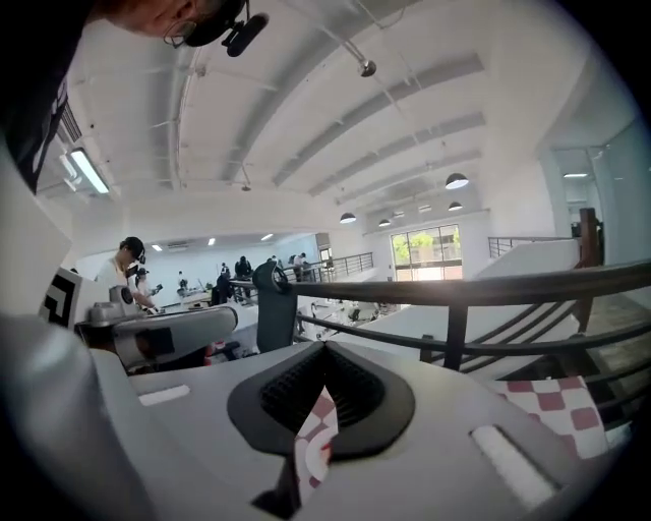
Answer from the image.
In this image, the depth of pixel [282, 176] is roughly 3936 millimeters.
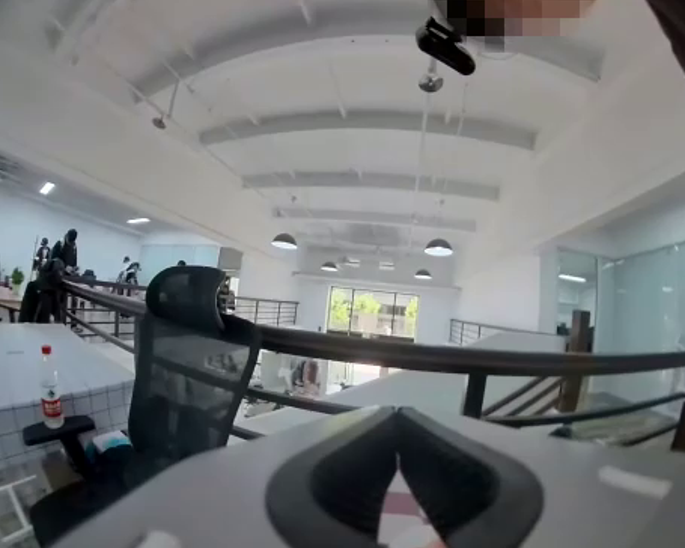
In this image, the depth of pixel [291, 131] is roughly 3240 millimeters.
